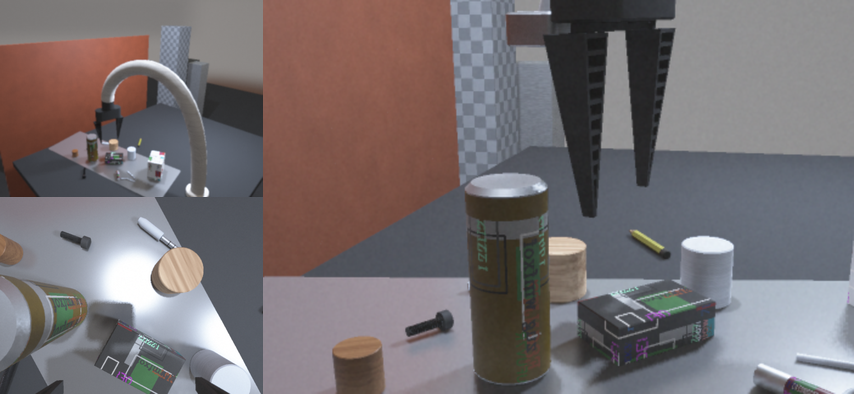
Depth comparison of the bolt @ (82, 241) and the can @ (35, 316): the farther is the bolt.
Measured point to point, the plug @ (155, 232) and the bolt @ (82, 241) are 9.0 cm apart.
Measured in 3D, the distance from the point at (174, 215) to the can @ (35, 316) is 20.8 cm.
In terms of distance to the camera, between the point at (180, 216) and the cylinder @ (178, 271) the larger belongs to the point at (180, 216).
From the viewpoint of this photo, the plug @ (155, 232) is 20.6 cm away.
Given the box @ (140, 360) and the point at (112, 263), the farther one from the lens is the point at (112, 263).
